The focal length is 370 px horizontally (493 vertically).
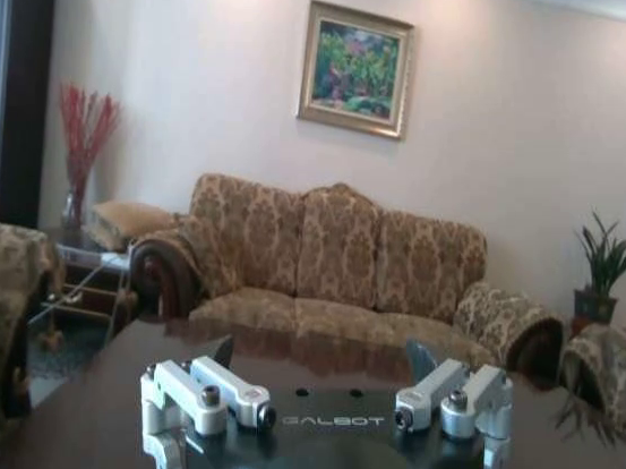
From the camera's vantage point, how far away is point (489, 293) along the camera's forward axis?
91.02 inches

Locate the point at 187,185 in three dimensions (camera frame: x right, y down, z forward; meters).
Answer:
(-0.933, -0.276, 2.683)

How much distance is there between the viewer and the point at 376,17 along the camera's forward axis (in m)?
2.711

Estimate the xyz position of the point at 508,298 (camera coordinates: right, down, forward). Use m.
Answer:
(1.129, 0.276, 2.161)

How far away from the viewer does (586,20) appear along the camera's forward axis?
2.893 metres

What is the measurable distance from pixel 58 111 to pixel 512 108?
134.19 inches

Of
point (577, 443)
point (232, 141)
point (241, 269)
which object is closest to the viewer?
point (577, 443)

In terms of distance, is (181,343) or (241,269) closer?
(181,343)

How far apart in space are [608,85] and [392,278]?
2.150m

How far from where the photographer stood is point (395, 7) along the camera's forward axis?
2768 mm

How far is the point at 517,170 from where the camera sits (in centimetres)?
289.4

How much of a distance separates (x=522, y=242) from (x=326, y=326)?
1.907 metres

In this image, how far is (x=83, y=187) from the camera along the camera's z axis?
246.5cm

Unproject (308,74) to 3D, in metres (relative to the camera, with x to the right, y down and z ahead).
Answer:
(-0.039, -0.892, 2.704)

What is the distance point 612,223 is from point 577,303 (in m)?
0.617

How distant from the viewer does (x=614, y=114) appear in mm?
2938

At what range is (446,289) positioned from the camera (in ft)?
8.202

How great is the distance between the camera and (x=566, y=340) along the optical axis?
197.4 centimetres

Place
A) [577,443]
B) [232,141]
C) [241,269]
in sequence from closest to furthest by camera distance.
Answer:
[577,443] → [241,269] → [232,141]

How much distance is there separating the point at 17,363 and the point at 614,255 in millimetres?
3552

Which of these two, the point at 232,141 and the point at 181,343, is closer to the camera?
the point at 181,343

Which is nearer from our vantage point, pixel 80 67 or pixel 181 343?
pixel 181 343

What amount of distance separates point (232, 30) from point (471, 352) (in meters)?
2.250
